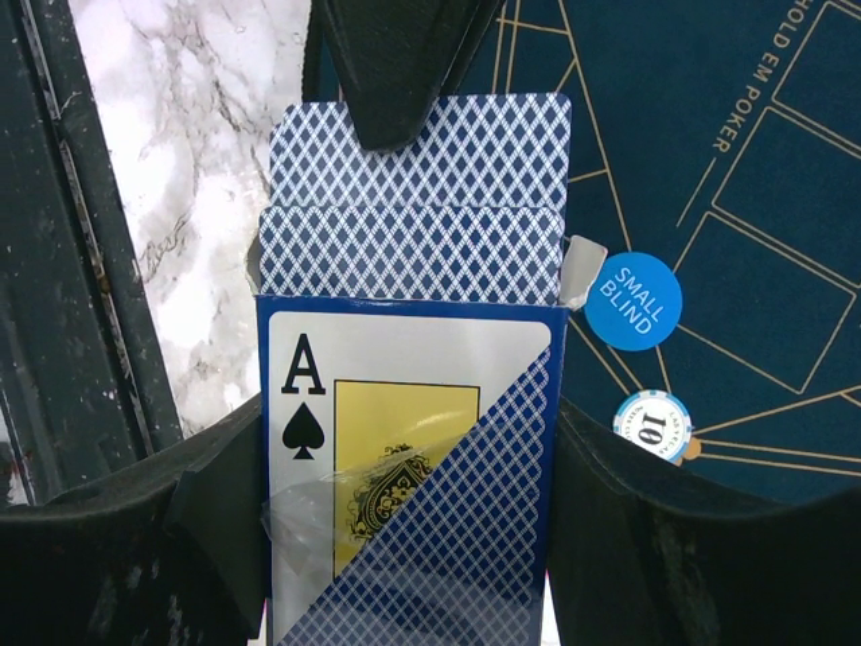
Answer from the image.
nearest to gripper (the blue disc | the playing card at <486, 255>): The playing card
